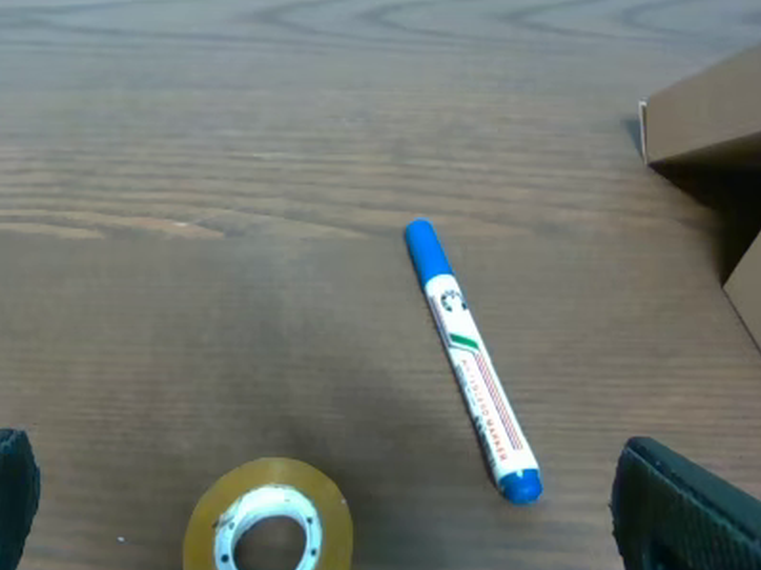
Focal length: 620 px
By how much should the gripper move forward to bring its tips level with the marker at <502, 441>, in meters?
Estimated 0.105 meters.
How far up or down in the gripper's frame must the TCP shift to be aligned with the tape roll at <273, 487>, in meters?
Move 0.097 meters down.
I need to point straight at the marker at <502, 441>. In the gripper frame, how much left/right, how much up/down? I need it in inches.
Go 2.7 inches to the right and 3.7 inches down.
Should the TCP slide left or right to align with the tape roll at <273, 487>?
Hmm, left.
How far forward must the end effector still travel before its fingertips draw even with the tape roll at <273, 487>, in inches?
I'd say 3.4 inches.
